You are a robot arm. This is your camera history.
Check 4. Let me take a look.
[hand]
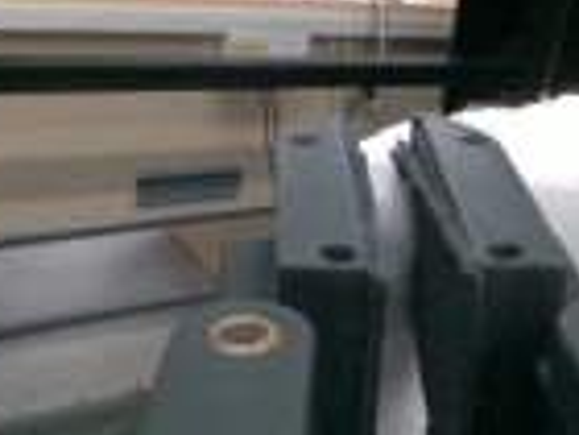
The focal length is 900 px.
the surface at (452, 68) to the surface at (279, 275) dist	1.39 m.
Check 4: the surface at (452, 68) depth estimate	1.42 m.
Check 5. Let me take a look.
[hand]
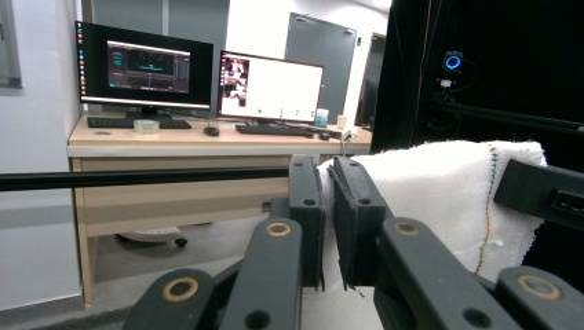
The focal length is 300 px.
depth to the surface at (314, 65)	1.81 m.
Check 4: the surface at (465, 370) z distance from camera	0.08 m.
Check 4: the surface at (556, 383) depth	0.07 m.
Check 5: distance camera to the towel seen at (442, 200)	0.14 m.
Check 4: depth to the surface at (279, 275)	0.08 m.
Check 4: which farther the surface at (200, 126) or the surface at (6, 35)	The surface at (200, 126).
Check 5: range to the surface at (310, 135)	1.76 m.
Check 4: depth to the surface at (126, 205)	1.61 m.
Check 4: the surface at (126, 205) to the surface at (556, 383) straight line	1.57 m.
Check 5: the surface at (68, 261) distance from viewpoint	1.18 m.
